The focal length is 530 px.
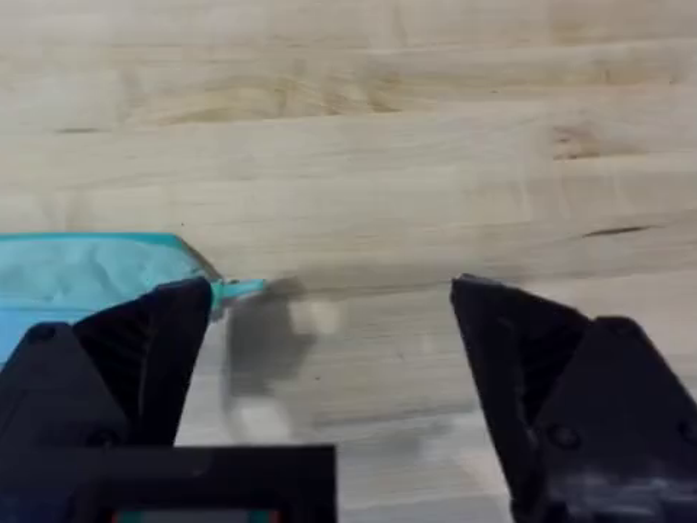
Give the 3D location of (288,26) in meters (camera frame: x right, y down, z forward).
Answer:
(-0.046, -0.180, 0.403)

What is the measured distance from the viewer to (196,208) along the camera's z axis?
0.380m

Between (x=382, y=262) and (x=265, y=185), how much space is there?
0.103 meters

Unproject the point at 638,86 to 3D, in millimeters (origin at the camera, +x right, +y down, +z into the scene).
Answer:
(229, -139, 428)

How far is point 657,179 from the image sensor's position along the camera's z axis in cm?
42.0

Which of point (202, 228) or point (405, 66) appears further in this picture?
point (405, 66)

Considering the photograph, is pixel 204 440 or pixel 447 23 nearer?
pixel 204 440

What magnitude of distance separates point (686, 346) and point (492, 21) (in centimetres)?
28.9

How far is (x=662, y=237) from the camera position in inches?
16.36

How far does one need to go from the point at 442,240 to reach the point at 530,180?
8.4 cm

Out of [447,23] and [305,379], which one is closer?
[305,379]

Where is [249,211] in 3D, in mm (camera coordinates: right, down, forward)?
(-73, -37, 384)

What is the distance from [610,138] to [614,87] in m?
0.042

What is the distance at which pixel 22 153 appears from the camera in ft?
1.221

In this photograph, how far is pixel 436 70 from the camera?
0.412m

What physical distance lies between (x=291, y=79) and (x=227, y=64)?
0.049 meters

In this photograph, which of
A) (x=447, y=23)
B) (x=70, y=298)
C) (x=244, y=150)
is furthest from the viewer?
(x=447, y=23)

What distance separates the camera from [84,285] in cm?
29.0

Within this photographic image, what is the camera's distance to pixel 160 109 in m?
0.386

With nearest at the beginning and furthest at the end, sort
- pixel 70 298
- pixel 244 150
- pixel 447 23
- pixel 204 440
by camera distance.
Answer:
pixel 70 298 → pixel 204 440 → pixel 244 150 → pixel 447 23

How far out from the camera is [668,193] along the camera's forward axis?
420 mm

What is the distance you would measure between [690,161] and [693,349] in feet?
0.476

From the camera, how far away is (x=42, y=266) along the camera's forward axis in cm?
29.4
